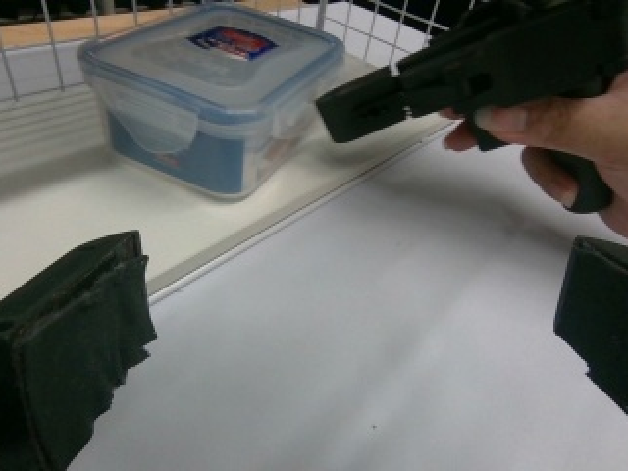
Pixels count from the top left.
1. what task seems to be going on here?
someone seems to be holding a black gun-shaped object near a plastic container, maybe to move or place one of them.
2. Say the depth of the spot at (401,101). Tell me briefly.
Looks like 7.7 inches.
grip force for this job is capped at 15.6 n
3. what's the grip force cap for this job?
15.6 n
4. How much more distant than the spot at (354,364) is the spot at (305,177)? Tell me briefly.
It's 2.6 inches deeper.
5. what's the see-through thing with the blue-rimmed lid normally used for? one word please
storage
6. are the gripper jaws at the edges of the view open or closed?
the gripper is open, with its jaws wide apart.
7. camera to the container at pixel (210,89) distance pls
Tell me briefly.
About 7.2 inches.
